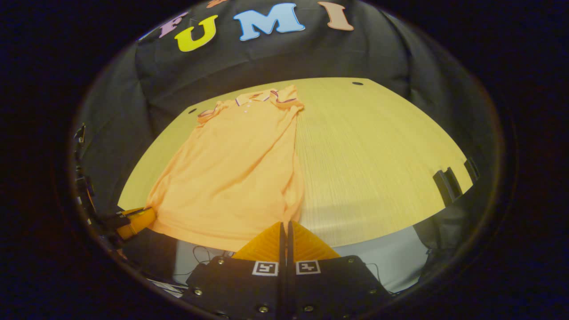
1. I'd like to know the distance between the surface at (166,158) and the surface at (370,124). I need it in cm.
56.3 centimetres or so.
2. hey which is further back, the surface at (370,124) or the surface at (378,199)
The surface at (370,124) is further.
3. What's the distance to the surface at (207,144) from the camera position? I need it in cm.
I'd say 30.9 centimetres.
